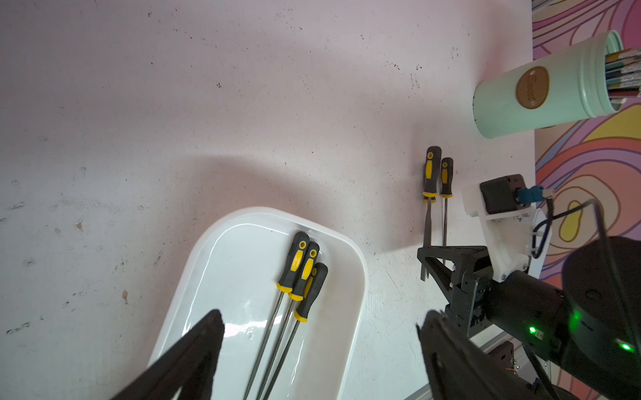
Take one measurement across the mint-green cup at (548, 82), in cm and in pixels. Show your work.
Real span ≈ 9.6 cm
Edges: (542, 58), (560, 123)
Apparent span = √((560 - 542)² + (123 - 58)²) = 67 px
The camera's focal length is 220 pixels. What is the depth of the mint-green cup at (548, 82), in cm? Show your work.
Distance from the camera = focal length · real span / apparent span = 220 · 9.6 / 67 = 31.5 cm
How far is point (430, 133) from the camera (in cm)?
36.3
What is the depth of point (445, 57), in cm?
38.2
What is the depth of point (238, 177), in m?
0.229
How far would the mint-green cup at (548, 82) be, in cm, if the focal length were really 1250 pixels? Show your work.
Distance from the camera = focal length · real span / apparent span = 1250 · 9.6 / 67 = 179.1 cm
